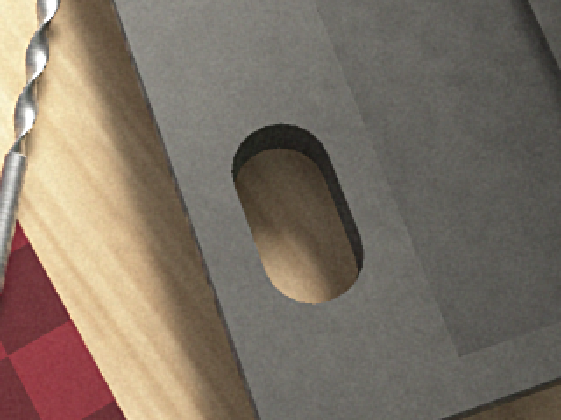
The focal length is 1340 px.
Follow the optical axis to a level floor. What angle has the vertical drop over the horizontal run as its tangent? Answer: 76 deg
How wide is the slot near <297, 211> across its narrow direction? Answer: 0.020 m
